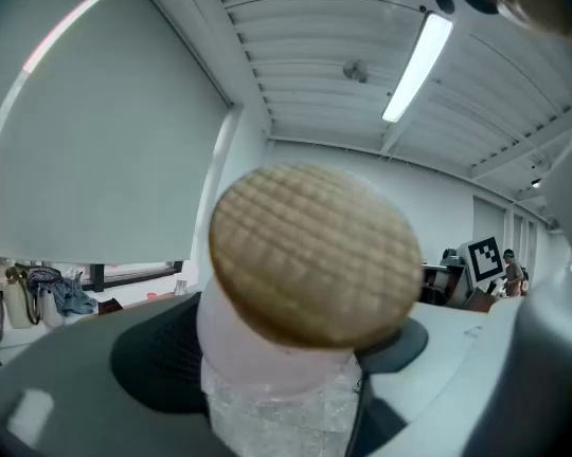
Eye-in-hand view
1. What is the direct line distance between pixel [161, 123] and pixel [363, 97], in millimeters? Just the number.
2145
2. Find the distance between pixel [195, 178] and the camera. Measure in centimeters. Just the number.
143.3
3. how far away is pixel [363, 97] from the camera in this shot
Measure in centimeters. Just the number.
145.9
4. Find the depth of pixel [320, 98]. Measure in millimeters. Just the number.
1659
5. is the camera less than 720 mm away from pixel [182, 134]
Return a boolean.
false
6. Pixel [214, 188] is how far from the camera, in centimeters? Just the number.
159.4
